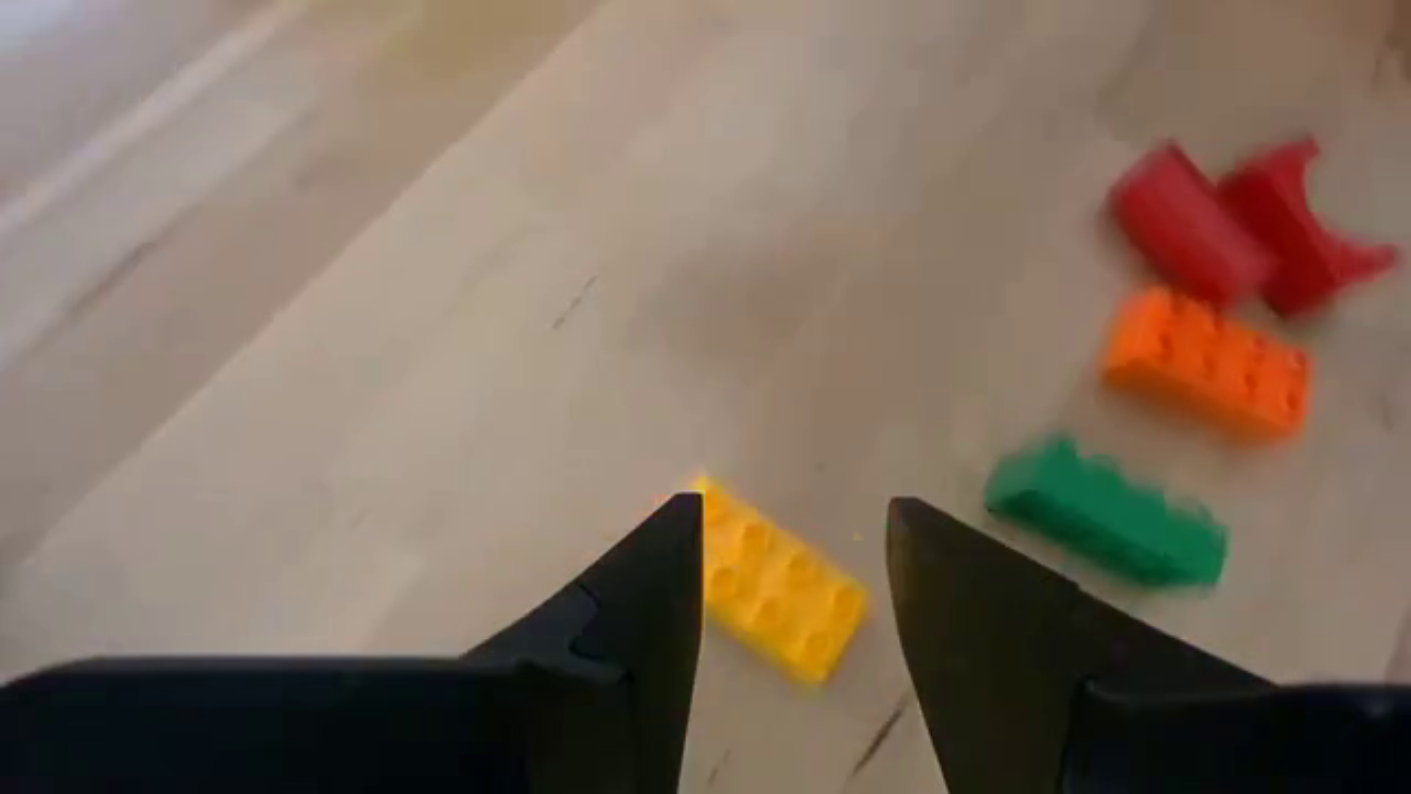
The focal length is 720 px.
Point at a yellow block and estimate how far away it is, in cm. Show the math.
Location: (774, 578)
Opposite edges: (726, 626), (792, 536)
Span in the image = √((792 - 726)² + (626 - 536)²) = 112 px
Actual span ≈ 3.3 cm
Depth = focal length · actual span / span in the image = 720 · 3.3 / 112 = 21.2 cm
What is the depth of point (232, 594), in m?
0.21
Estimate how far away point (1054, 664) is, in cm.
6.0
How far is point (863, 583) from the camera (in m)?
0.23
